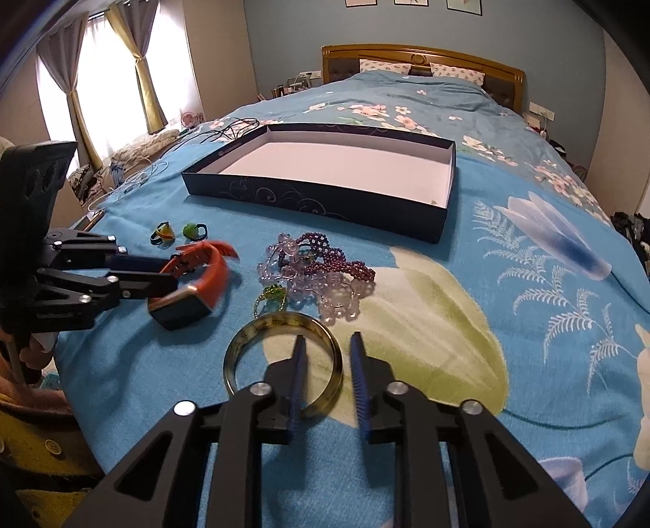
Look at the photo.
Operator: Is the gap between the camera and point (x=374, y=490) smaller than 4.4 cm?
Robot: no
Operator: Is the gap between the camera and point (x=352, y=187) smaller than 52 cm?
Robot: yes
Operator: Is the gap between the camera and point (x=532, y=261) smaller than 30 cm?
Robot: yes
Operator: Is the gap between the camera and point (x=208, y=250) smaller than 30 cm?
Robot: yes
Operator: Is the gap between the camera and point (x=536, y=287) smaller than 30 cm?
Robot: yes
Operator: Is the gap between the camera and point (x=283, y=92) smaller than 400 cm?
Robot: yes
